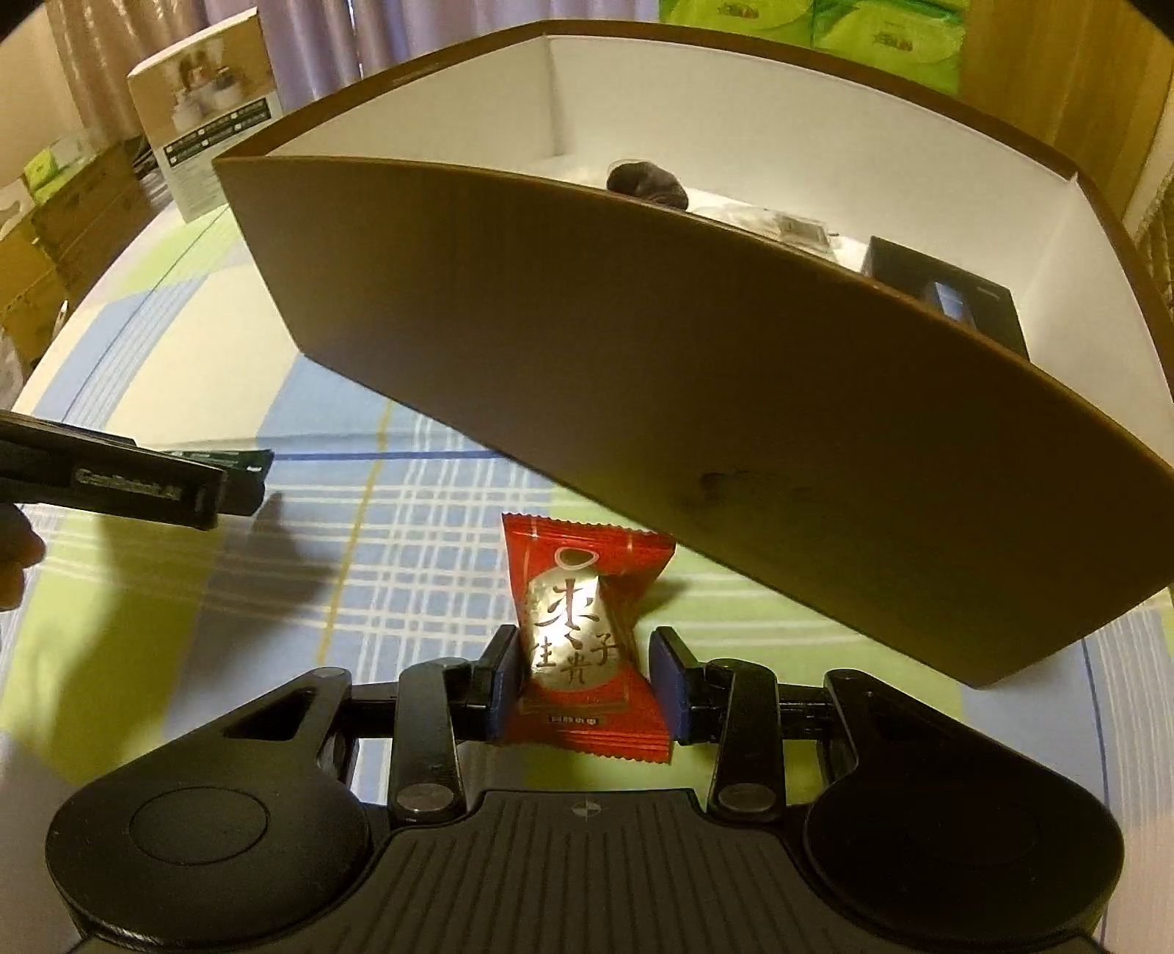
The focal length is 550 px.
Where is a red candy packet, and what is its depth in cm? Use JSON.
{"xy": [580, 581], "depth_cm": 13.3}
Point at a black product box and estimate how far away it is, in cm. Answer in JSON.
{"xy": [963, 296], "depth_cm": 18.4}
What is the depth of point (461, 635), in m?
0.171
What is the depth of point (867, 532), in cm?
12.4
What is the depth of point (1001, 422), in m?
0.078
